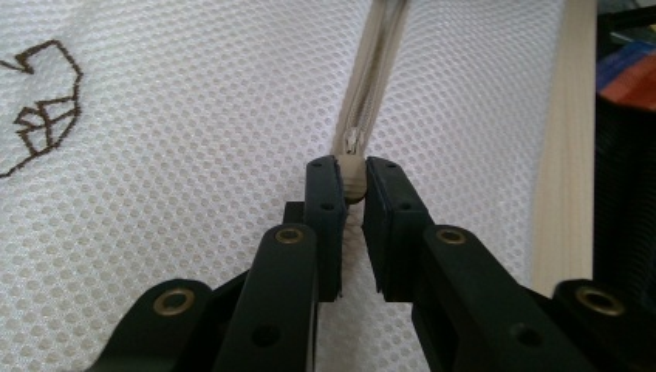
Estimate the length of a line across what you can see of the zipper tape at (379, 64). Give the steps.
Actual size ≈ 1.4 cm
Opposite edges: (347, 94), (380, 101)
Size in pixels = √((380 − 347)² + (101 − 94)²) = 34 px
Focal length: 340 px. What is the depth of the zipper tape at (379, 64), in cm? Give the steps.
Depth = focal length × actual size ÷ size in pixels = 340 × 1.4 ÷ 34 = 14.0 cm
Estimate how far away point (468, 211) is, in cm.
13.4
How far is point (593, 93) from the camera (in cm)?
16.3
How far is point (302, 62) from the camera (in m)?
0.14
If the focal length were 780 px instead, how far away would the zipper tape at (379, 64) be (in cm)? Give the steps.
Depth = focal length × actual size ÷ size in pixels = 780 × 1.4 ÷ 34 = 32.1 cm
